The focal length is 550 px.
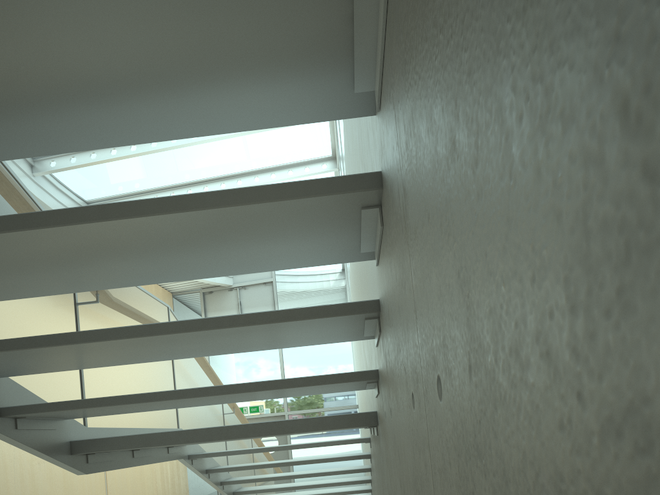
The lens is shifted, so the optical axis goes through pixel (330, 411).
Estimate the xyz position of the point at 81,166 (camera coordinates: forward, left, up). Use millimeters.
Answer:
(7973, 3618, 3564)

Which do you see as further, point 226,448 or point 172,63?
point 226,448

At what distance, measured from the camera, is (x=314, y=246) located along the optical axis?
4.82ft

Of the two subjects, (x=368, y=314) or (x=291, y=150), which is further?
(x=291, y=150)

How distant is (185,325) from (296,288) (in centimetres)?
1333

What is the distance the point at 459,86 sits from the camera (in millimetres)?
424

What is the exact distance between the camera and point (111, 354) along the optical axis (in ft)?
6.27

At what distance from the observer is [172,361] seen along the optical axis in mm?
4428

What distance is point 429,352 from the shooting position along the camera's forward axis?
719 millimetres

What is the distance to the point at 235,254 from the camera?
1475 millimetres

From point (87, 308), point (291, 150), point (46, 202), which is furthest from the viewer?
point (291, 150)

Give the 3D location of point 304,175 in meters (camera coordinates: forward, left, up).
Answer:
(9.52, 0.44, 4.10)

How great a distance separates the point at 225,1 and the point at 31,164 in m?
8.74

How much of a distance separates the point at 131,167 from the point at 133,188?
760mm

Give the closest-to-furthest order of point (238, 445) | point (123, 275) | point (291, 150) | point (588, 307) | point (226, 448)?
point (588, 307), point (123, 275), point (226, 448), point (238, 445), point (291, 150)

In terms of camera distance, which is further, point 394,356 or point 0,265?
point 0,265

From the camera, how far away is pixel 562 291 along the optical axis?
0.26m

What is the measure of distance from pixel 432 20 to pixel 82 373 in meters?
2.81

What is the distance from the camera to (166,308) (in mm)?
4417

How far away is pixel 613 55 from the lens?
0.65ft

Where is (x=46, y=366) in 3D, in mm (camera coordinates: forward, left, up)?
(2018, 1046, 166)

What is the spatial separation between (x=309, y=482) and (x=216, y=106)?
5.37 m

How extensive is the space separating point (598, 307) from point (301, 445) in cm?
428
